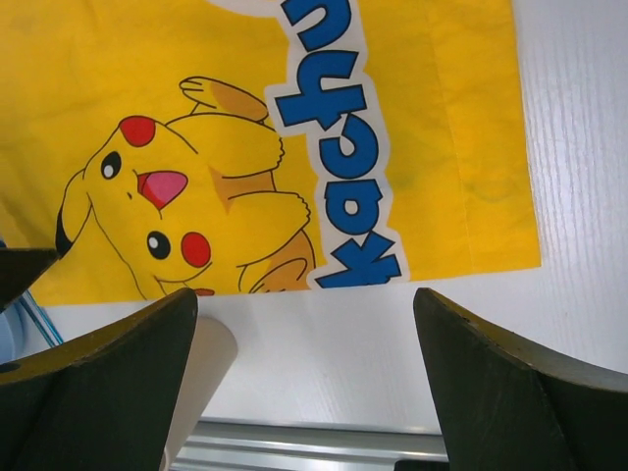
Compared with the jaws, is the yellow fabric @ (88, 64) on the left or the right?
A. right B. left
B
What's the distance from my viewpoint to the yellow fabric?
A. 17.7 cm B. 32.9 cm
B
